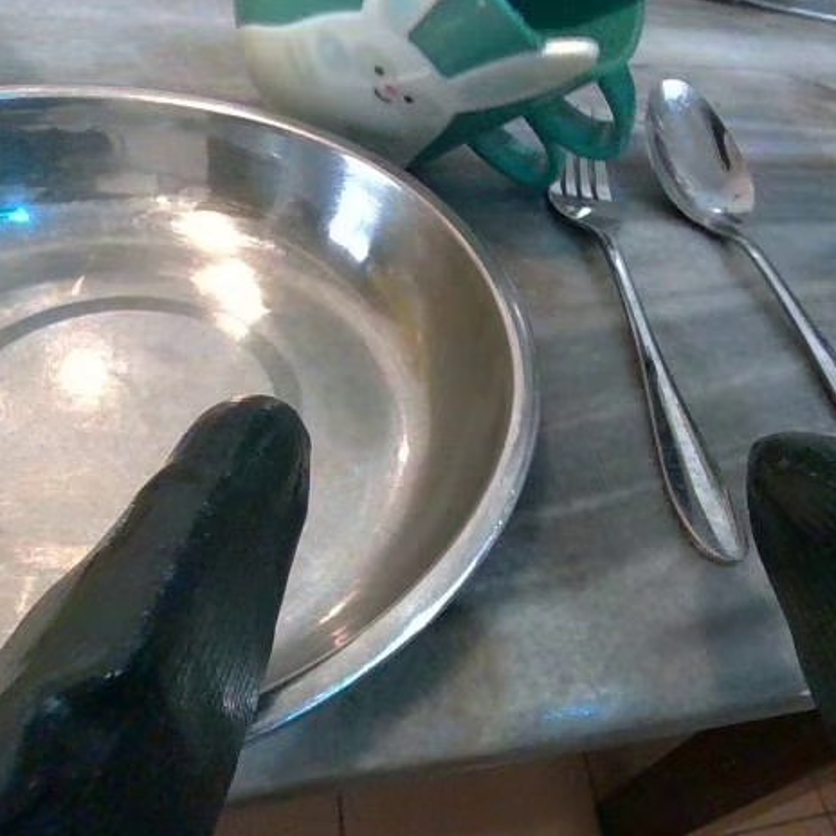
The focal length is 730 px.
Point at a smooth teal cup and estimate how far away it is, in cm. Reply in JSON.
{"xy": [413, 65], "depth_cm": 17.3}
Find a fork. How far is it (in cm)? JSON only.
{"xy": [581, 200], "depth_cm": 24.6}
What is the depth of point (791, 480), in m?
0.09
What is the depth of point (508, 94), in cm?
17.7
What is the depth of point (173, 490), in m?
0.07
